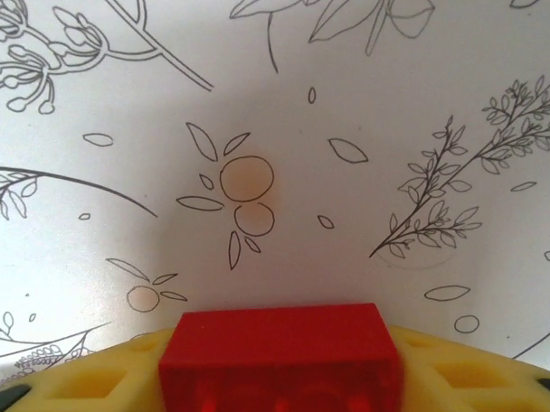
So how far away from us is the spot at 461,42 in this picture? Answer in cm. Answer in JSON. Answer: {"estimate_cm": 7.5}
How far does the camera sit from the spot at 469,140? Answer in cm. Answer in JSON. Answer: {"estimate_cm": 8.0}
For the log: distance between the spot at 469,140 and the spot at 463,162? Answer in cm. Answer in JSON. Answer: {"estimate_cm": 0.5}
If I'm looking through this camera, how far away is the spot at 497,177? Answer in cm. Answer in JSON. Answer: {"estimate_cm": 8.2}
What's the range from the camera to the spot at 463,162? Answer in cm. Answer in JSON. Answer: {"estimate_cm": 8.1}
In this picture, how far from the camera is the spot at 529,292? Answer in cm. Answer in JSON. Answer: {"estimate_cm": 8.9}
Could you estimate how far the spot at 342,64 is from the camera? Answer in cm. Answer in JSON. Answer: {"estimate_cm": 7.6}
